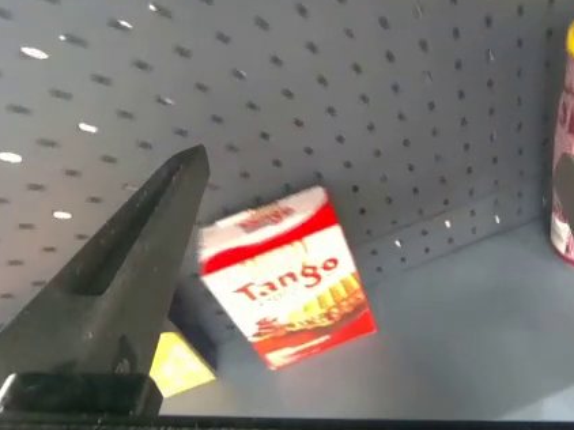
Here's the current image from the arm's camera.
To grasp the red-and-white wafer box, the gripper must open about 10.1 cm.
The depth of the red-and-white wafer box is 32.7 cm.
